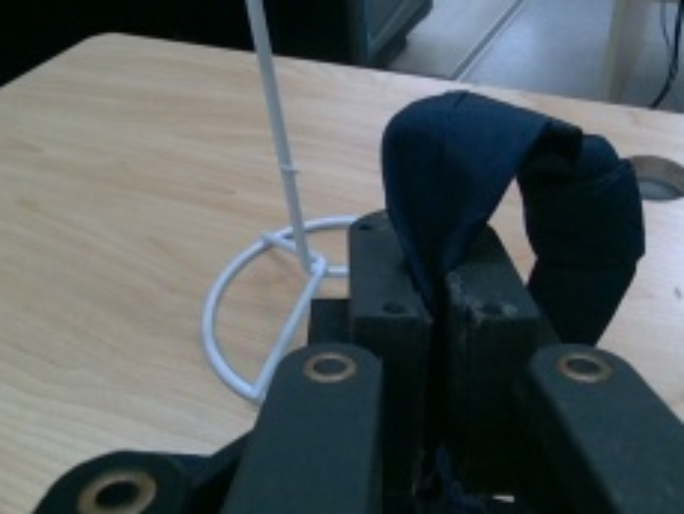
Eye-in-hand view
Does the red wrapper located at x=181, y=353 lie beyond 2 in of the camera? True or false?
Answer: Can't see any red wrapper.
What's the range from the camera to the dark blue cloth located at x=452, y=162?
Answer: 3.5 in.
